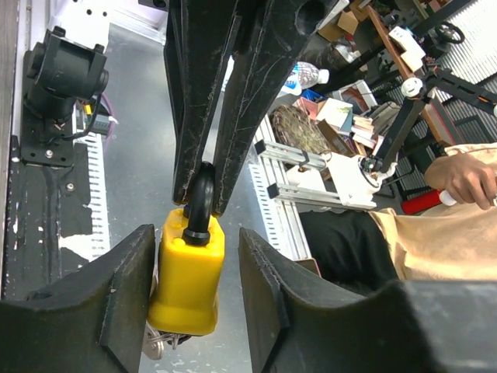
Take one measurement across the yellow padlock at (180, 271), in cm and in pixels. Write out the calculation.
Physical size ≈ 2.3 cm
Opposite edges: (157, 267), (219, 278)
Apparent size = √((219 − 157)² + (278 − 267)²) = 63 px
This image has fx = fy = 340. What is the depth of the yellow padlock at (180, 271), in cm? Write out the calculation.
Distance = focal length × physical size ÷ apparent size = 340 × 2.3 ÷ 63 = 12.4 cm
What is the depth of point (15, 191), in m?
0.43
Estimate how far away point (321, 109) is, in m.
2.52
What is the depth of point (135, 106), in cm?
62.1
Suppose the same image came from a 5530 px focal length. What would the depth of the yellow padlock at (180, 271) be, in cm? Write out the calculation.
Distance = focal length × physical size ÷ apparent size = 5530 × 2.3 ÷ 63 = 201.9 cm
